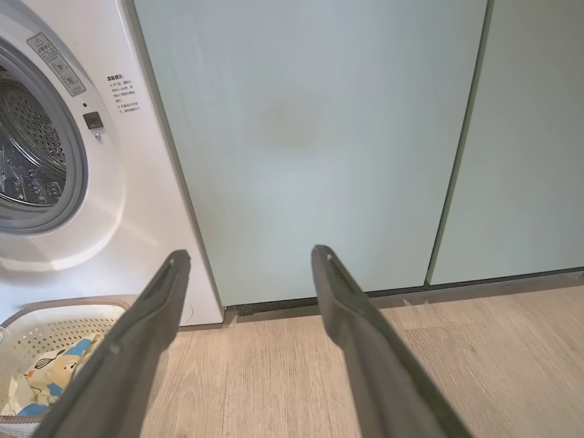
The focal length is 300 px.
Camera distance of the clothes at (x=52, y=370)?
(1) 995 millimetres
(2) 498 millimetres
2
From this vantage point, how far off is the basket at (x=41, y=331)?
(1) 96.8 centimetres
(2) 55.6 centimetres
2
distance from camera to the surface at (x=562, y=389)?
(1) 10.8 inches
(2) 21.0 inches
2
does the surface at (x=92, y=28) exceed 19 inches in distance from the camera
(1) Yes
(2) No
2
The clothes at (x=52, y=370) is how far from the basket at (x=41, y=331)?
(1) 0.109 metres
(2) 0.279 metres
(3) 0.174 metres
1
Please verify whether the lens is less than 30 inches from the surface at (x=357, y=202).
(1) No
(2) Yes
2
